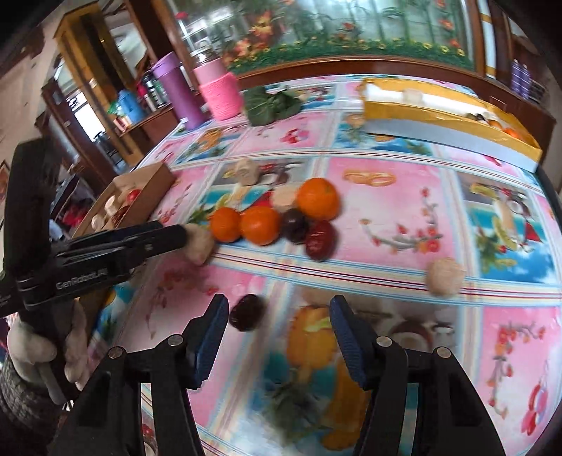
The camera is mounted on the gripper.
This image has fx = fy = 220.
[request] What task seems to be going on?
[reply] The gripper seems to be picking up a small dark round item from the table.
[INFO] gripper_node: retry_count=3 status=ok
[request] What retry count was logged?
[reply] 3 retries
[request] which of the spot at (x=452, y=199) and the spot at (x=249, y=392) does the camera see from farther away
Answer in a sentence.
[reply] Depth comparison of the spot at (x=452, y=199) and the spot at (x=249, y=392): the farther is the spot at (x=452, y=199).
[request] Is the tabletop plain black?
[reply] No, it's colorfully patterned.
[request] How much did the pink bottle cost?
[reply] I can't tell the pink bottle's price from the photo.
